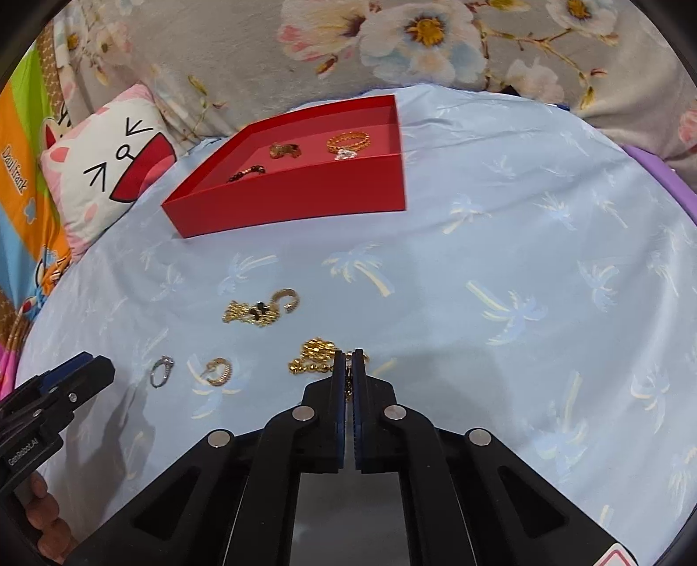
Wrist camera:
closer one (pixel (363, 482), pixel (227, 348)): pixel (363, 482)
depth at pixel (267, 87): 43.5 cm
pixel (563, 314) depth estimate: 11.9 cm
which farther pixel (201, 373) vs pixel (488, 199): pixel (488, 199)
